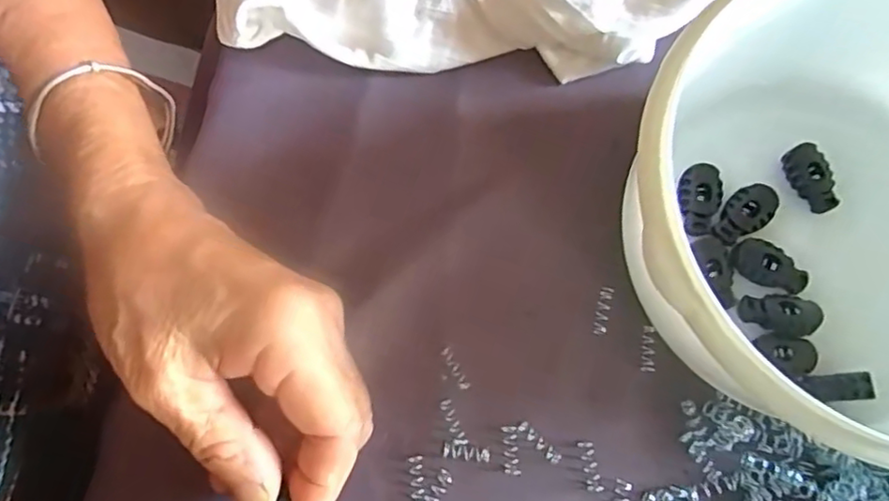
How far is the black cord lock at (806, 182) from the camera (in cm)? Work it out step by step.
Opposite edges: (793, 147), (830, 210)
Physical size ≈ 3.0 cm
Apparent size = √((830 - 793)² + (210 - 147)²) = 73 px
Focal length ≈ 610 px
Depth = focal length · physical size / apparent size = 610 · 3.0 / 73 = 25.1 cm
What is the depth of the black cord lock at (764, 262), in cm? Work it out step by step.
Opposite edges: (734, 246), (804, 288)
Physical size ≈ 3.2 cm
Apparent size = √((804 - 734)² + (288 - 246)²) = 82 px
Depth = focal length · physical size / apparent size = 610 · 3.2 / 82 = 23.8 cm
